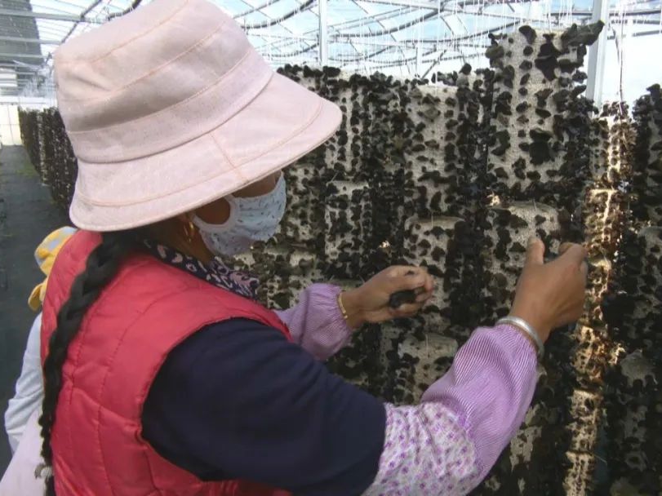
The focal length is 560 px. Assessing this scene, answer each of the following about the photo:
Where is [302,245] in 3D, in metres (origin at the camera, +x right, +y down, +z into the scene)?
(-0.14, -0.01, 2.71)

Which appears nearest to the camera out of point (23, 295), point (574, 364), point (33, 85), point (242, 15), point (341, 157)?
point (574, 364)

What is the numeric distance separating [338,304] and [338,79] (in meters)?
1.38

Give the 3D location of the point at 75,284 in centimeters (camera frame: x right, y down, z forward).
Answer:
(-37, 5, 82)

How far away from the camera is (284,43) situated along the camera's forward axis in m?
12.8

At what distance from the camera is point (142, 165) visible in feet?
2.69

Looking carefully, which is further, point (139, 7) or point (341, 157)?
point (341, 157)

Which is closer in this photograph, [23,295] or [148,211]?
[148,211]

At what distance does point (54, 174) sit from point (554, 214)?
10.8m

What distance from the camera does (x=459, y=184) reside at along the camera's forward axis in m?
1.70

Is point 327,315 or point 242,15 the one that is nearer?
point 327,315

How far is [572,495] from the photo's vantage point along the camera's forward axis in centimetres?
154

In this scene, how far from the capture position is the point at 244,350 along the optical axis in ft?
2.46

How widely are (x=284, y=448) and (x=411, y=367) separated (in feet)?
3.14

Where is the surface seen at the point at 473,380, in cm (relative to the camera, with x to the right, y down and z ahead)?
(21, 20, 84)

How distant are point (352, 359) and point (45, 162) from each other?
13068 mm

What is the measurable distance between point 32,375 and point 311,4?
8872 millimetres

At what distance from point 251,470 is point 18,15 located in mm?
9574

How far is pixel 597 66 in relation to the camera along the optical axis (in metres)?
2.92

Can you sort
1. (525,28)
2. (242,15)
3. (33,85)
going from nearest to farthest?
(525,28) → (242,15) → (33,85)

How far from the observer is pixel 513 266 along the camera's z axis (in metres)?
1.43

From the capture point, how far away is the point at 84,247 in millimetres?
910

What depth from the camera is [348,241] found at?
7.61 feet
